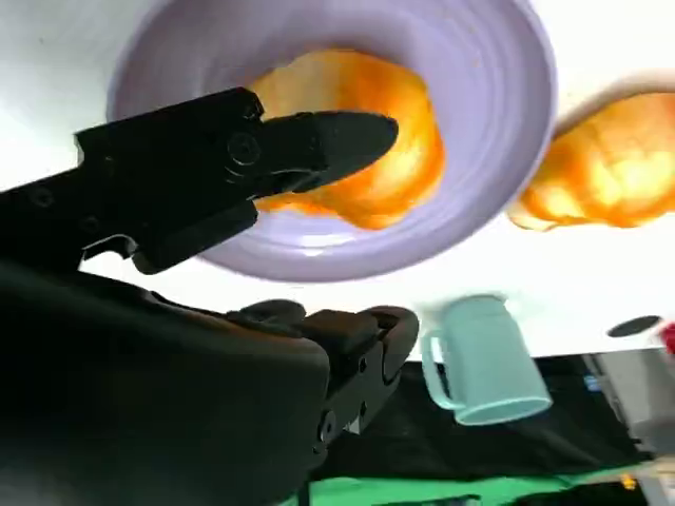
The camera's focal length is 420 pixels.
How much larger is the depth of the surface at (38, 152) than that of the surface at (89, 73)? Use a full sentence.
From the viewpoint, the surface at (38, 152) is farther than the surface at (89, 73) by approximately 2.8 centimeters.
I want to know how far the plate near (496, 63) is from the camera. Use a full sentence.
The distance from the camera to the plate near (496, 63) is 17.4 centimeters.
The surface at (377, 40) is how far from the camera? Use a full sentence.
Measured from the camera, the surface at (377, 40) is 16.7 centimeters away.
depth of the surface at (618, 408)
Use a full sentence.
In this image, the depth of the surface at (618, 408) is roughly 97.4 centimeters.
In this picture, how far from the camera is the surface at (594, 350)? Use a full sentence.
The camera depth at the surface at (594, 350) is 54.3 centimeters.
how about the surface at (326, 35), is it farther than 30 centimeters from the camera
no
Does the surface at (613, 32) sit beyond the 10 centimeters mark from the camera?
yes
